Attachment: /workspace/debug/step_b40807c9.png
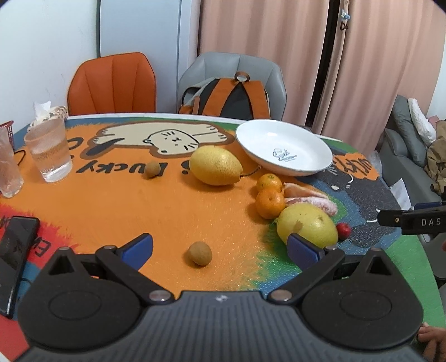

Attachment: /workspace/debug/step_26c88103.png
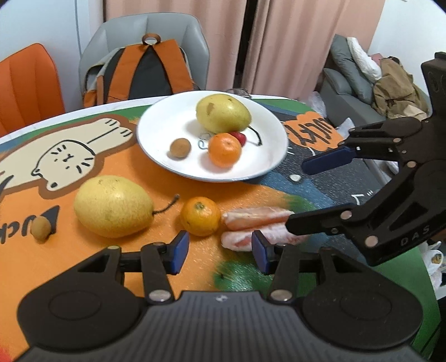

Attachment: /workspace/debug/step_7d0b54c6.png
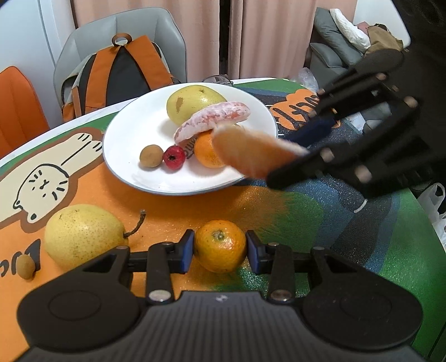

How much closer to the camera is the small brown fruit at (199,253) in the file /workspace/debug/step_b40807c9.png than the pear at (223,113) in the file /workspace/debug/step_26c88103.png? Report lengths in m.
0.049 m
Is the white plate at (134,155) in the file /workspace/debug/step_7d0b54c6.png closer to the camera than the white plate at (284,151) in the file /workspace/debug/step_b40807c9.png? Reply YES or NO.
YES
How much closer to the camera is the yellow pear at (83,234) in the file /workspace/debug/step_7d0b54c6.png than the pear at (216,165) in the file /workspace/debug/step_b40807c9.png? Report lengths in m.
0.167 m
